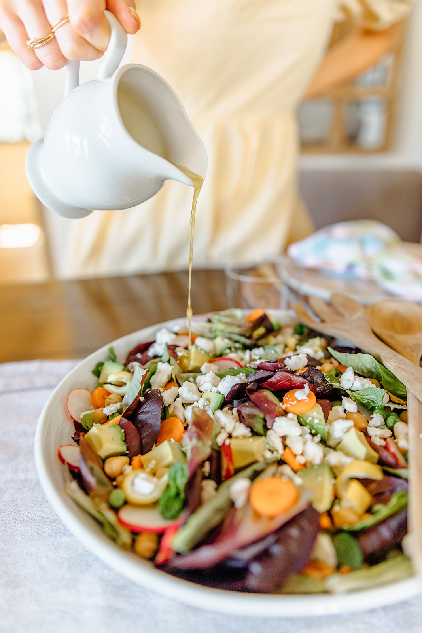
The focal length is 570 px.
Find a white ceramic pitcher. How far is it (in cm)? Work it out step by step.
Position in the image: (107, 142)
Endpoints: (48, 207), (165, 82)
Apparent span = √((165 − 48)² + (207 − 82)²) = 171 px
Real span ≈ 10.8 cm
Distance = focal length × real span ÷ apparent span = 570 × 10.8 ÷ 171 = 36.0 cm
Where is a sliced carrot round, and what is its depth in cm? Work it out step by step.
Position in the image: (273, 496)
Endpoints: (249, 501), (297, 492)
Apparent span = √((297 − 249)² + (501 − 492)²) = 49 px
Real span ≈ 2.5 cm
Distance = focal length × real span ÷ apparent span = 570 × 2.5 ÷ 49 = 29.1 cm
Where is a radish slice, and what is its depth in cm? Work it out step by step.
Position in the image: (142, 519)
Endpoints: (117, 514), (172, 524)
Apparent span = √((172 − 117)² + (524 − 514)²) = 56 px
Real span ≈ 2.9 cm
Distance = focal length × real span ÷ apparent span = 570 × 2.9 ÷ 56 = 29.5 cm
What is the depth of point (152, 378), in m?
0.405
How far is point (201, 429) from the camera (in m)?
0.329
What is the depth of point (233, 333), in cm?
46.9
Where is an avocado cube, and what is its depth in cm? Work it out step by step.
Position in the image: (319, 486)
Endpoints: (314, 466), (326, 511)
Apparent span = √((326 − 314)² + (511 − 466)²) = 47 px
Real span ≈ 2.6 cm
Distance = focal length × real span ÷ apparent span = 570 × 2.6 ÷ 47 = 31.5 cm
